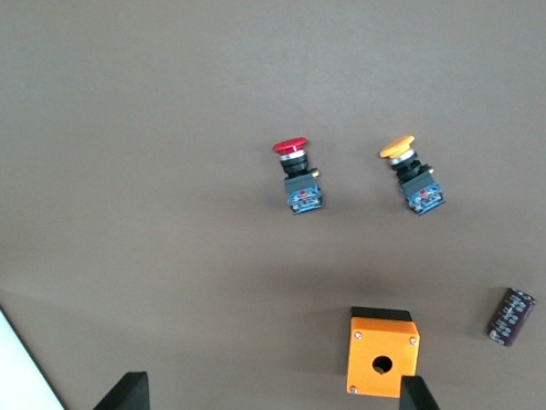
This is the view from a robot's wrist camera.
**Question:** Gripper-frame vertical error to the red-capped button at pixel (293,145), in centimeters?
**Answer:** You'd move 11.5 centimeters up.

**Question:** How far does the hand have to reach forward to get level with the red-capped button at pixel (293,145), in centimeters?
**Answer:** The red-capped button at pixel (293,145): 29.7 centimeters.

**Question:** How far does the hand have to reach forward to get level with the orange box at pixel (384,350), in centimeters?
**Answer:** The orange box at pixel (384,350): 28.5 centimeters.

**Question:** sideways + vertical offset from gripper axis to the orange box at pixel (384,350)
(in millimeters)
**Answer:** It's 97 millimeters to the right and 104 millimeters down.

